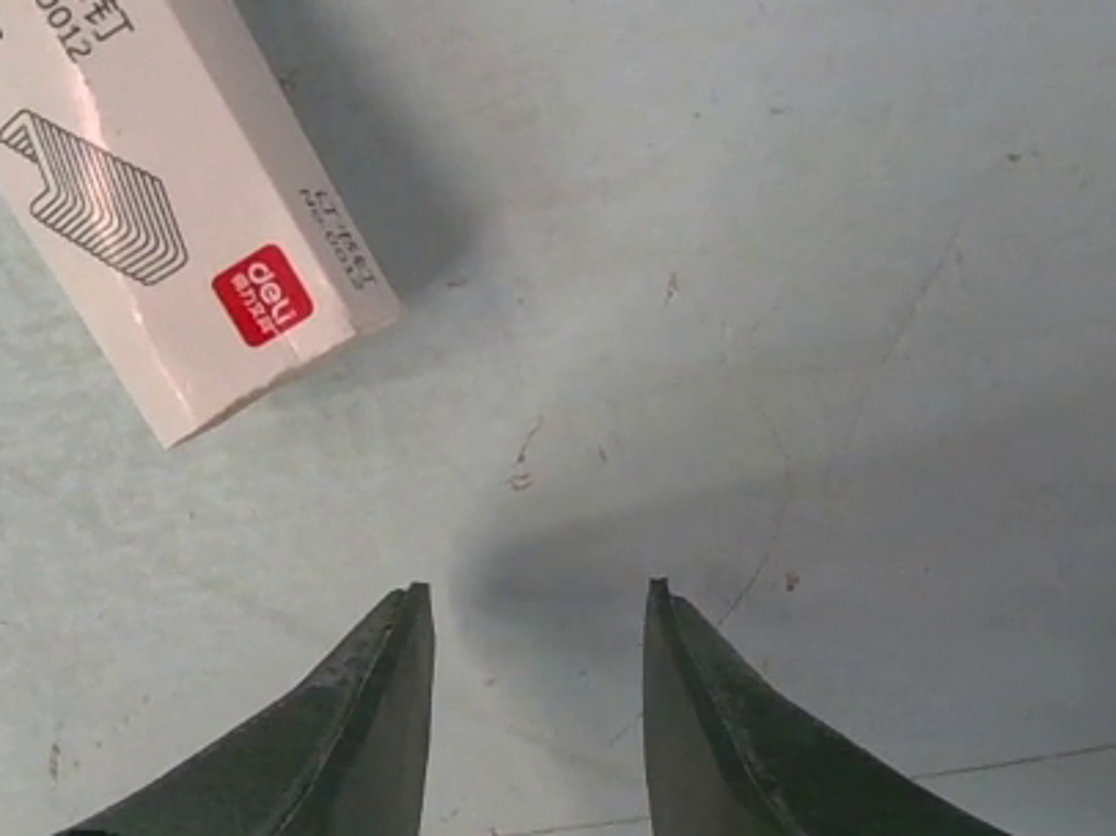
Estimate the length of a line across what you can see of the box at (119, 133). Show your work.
Actual size ≈ 3.1 cm
Endpoints: (9, 206), (254, 44)
Apparent size = √((254 - 9)² + (206 - 44)²) = 294 px
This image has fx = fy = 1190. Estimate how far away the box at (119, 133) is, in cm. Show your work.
Depth = focal length × actual size / apparent size = 1190 × 3.1 / 294 = 12.5 cm
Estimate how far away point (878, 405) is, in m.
0.144
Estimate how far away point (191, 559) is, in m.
0.163
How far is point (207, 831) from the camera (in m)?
0.076
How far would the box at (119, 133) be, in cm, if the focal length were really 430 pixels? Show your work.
Depth = focal length × actual size / apparent size = 430 × 3.1 / 294 = 4.5 cm
